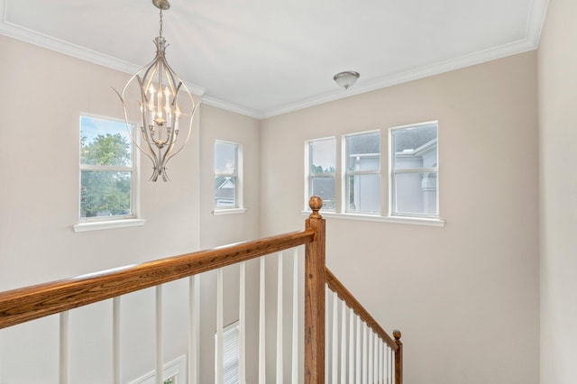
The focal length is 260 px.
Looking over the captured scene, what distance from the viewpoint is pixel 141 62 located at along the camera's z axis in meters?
2.69

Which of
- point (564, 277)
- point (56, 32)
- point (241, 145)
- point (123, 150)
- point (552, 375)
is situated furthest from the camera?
point (241, 145)

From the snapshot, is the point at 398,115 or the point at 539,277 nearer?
the point at 539,277

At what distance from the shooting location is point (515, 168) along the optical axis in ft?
7.50

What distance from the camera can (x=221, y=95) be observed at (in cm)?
354

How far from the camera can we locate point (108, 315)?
247 cm

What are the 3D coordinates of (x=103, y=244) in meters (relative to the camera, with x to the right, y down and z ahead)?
(-1.80, 0.51, 2.56)

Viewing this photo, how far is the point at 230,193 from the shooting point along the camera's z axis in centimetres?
411

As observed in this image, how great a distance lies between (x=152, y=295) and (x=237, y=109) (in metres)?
2.73

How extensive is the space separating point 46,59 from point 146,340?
9.08 feet

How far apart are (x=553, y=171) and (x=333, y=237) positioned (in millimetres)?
2286

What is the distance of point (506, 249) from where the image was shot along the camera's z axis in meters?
2.33

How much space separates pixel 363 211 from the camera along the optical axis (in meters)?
3.37

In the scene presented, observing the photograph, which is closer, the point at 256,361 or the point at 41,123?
the point at 41,123

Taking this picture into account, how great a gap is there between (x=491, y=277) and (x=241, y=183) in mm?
3298

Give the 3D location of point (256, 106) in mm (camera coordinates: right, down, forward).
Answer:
(-490, -1303, 4027)

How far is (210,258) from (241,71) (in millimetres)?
2528

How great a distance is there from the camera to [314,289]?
1298 millimetres

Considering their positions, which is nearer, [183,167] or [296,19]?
[296,19]

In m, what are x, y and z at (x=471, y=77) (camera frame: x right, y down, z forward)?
(1.74, -1.08, 2.50)

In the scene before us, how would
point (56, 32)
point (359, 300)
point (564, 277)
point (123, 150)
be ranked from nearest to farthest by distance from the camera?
1. point (564, 277)
2. point (56, 32)
3. point (123, 150)
4. point (359, 300)

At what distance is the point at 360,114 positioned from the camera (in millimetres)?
3293

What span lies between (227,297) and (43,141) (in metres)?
2.83
